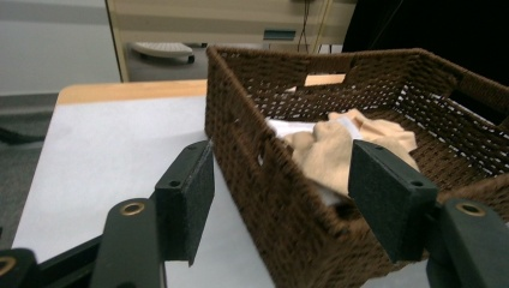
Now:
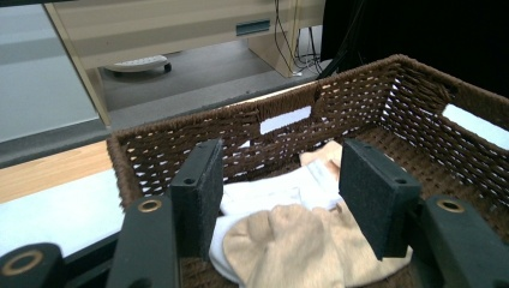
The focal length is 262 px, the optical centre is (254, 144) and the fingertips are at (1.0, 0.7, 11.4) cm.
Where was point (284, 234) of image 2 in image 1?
[326, 137]
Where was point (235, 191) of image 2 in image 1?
[278, 125]
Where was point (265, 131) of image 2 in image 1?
[308, 84]
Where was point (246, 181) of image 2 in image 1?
[286, 121]
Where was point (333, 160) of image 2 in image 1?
[357, 118]
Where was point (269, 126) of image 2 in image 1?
[312, 80]
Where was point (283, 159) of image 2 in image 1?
[315, 114]
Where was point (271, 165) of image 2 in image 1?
[305, 117]
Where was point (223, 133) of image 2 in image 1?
[280, 73]
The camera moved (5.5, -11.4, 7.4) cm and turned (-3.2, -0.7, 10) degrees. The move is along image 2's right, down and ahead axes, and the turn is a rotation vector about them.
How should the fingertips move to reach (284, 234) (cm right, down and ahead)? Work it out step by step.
Same point in image 1: (326, 137)
Lens distortion: small
With the camera's turn undone = (326, 137) rotated by (3.2, 0.7, -10) degrees = (326, 110)
Parallax in y = 110 - 234 = -124 px
Pixels from centre = 110 - 144 = -34 px
Depth = (focal length * move down - pixels from centre * move ahead) / parallax = (262 * (-11.4) - (-34) * 7.4) / (-124) = (-2986.8 - (-251.6)) / (-124) = -2735.2 / (-124) = 22.1 cm
Right of the camera = (x - centre x) * depth / focal length = (284 - 254) * 22.1 / 262 = 2.5 cm
Down from the camera = (y - centre y) * depth / focal length = (234 - 144) * 22.1 / 262 = 7.6 cm
Offset = (right, down, depth) - fingertips = (2.5, 7.6, 22.1) - (1.0, 0.7, 11.4) = (1.5, 6.9, 10.7) cm
Would the fingertips close on that exact spot? no
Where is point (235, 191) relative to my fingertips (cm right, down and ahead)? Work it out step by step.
Same point in image 1: (278, 125)
Lens distortion: small
With the camera's turn undone = (278, 125) rotated by (3.2, 0.7, -10) degrees = (276, 106)
Parallax in y = 106 - 191 = -85 px
Pixels from centre = 106 - 144 = -38 px
Depth = (focal length * move down - pixels from centre * move ahead) / parallax = (262 * (-11.4) - (-38) * 7.4) / (-85) = (-2986.8 - (-281.2)) / (-85) = -2705.6 / (-85) = 31.8 cm
Right of the camera = (x - centre x) * depth / focal length = (235 - 254) * 31.8 / 262 = -2.3 cm
Down from the camera = (y - centre y) * depth / focal length = (191 - 144) * 31.8 / 262 = 5.7 cm
Offset = (right, down, depth) - fingertips = (-2.3, 5.7, 31.8) - (1.0, 0.7, 11.4) = (-3.3, 5.0, 20.4) cm
Would the fingertips close on that exact spot? no
